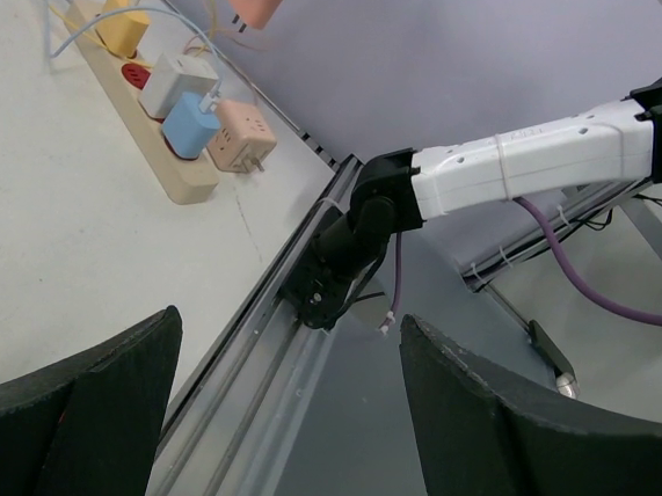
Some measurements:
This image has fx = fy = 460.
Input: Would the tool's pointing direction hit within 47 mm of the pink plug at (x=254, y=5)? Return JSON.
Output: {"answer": false}
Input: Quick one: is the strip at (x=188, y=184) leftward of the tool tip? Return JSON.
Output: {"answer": true}
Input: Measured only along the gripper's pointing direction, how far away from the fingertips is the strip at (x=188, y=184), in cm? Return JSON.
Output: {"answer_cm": 24.8}
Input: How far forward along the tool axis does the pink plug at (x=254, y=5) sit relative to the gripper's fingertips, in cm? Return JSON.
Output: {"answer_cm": 37.3}
